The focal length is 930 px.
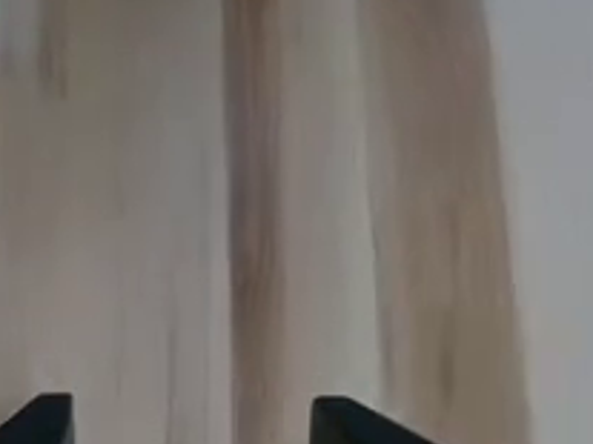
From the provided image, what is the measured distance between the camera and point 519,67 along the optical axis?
0.325 m

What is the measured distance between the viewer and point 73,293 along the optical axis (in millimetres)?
256

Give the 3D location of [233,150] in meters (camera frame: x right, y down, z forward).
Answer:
(-0.020, -0.021, 0.286)

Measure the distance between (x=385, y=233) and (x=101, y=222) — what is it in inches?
3.37

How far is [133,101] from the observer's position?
0.924 feet

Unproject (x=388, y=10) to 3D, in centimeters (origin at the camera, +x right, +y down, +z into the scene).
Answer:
(2.8, -6.9, 31.9)

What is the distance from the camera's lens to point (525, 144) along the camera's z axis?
31.6cm

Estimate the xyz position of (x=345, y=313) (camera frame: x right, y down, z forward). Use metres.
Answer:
(0.013, 0.027, 0.278)

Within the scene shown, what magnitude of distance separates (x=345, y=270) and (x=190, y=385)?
0.193 ft

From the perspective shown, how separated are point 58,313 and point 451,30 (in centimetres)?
16.0

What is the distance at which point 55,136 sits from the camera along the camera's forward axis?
271 mm

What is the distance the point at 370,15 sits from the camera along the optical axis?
31.6 centimetres

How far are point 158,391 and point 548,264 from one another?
0.418 ft

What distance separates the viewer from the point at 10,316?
9.80 inches

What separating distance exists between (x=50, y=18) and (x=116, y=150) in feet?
0.157

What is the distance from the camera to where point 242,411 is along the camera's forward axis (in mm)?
260

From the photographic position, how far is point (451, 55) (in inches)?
12.57
